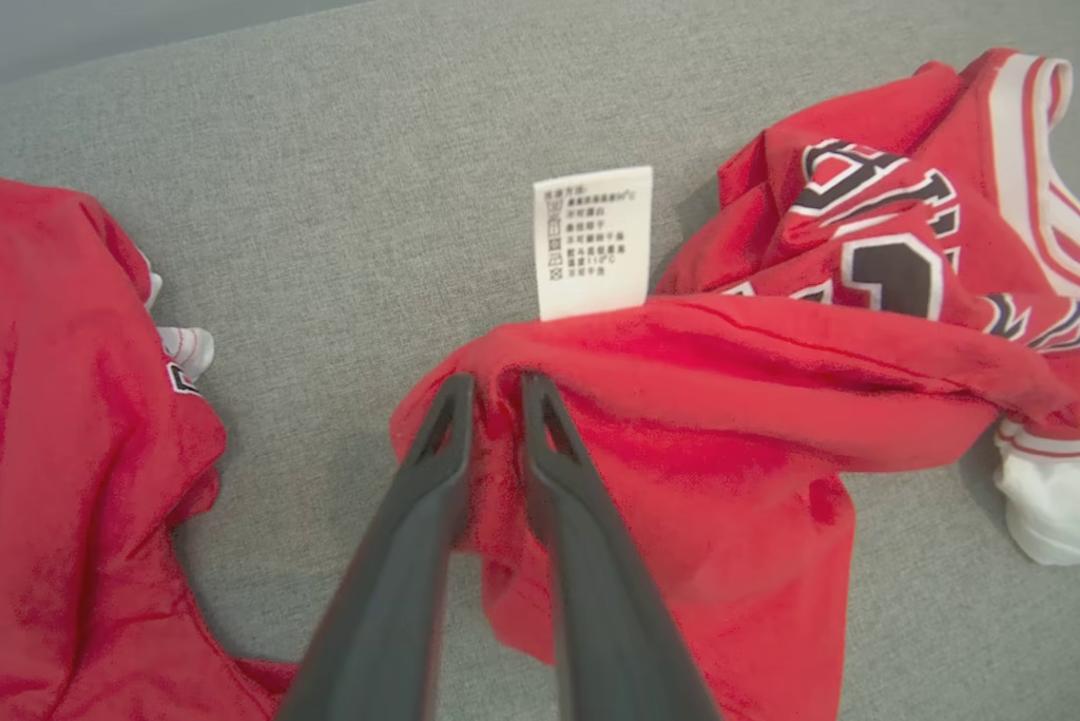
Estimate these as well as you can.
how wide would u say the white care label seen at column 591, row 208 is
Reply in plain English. Measured across, the white care label seen at column 591, row 208 comes to 0.026 m.
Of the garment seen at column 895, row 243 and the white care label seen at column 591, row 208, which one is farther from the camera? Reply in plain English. Of the pair the white care label seen at column 591, row 208 and the garment seen at column 895, row 243, the one farther out is the garment.
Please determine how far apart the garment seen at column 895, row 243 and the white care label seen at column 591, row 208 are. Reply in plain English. The real-world distance between the garment seen at column 895, row 243 and the white care label seen at column 591, row 208 is approximately 0.111 m.
